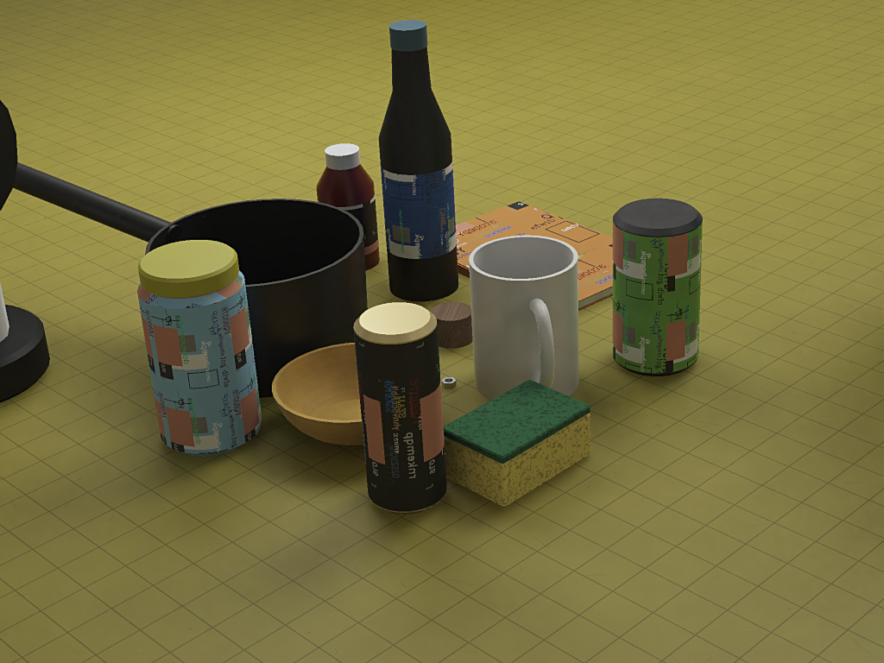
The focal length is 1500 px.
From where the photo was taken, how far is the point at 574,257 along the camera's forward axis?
1089mm

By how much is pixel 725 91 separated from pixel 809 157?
0.224 m

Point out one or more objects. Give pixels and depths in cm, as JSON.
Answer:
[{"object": "mug", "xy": [525, 314], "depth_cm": 107.1}, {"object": "cylinder", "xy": [453, 325], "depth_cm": 118.4}]

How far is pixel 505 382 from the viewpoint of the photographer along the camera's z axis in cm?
110.1

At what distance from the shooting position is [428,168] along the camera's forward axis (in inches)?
48.00

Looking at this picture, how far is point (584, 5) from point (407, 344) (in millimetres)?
1258

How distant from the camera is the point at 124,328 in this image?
4.120 ft

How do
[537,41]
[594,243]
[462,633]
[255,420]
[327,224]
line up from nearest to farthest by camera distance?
[462,633] → [255,420] → [327,224] → [594,243] → [537,41]

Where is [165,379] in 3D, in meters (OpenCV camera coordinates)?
(-0.192, 0.033, 1.039)

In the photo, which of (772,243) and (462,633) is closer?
(462,633)

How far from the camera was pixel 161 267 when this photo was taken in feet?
3.345

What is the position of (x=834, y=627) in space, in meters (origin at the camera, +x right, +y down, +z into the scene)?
(0.227, 0.171, 0.864)

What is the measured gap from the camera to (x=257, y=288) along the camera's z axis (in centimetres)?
109.4

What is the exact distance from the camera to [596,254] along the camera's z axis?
131.8 cm

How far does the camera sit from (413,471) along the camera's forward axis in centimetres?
97.0

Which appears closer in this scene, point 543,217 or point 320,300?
point 320,300

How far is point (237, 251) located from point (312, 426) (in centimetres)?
26.9

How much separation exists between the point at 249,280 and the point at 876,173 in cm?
63.7
